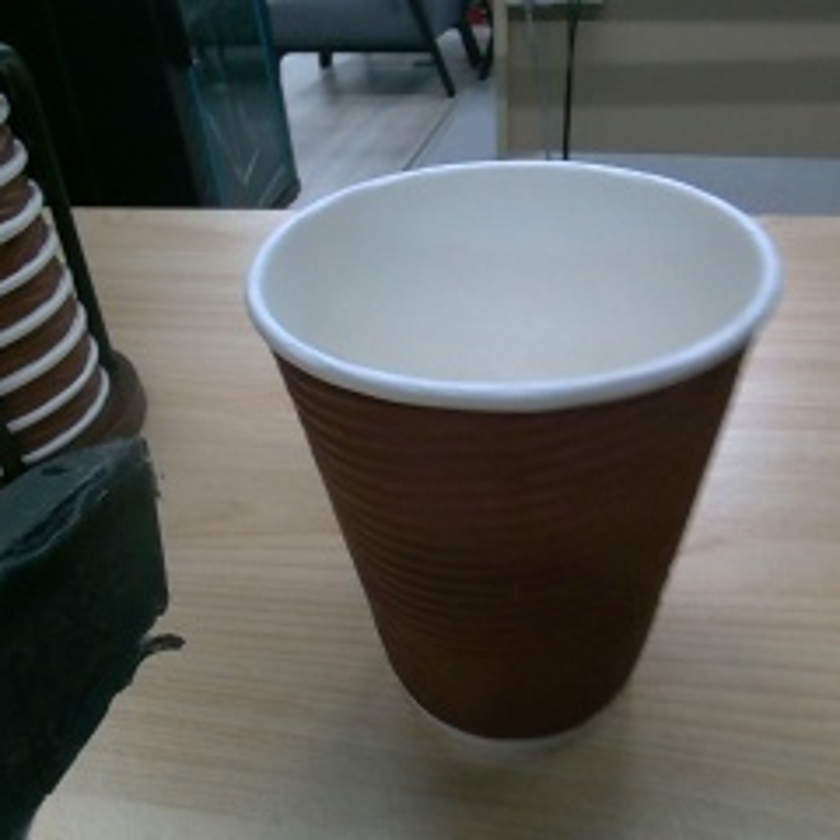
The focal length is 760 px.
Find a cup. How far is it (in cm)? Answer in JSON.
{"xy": [512, 435], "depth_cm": 10.1}
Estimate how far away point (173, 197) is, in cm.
151.4
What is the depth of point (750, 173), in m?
2.285
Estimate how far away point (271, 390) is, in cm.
29.4
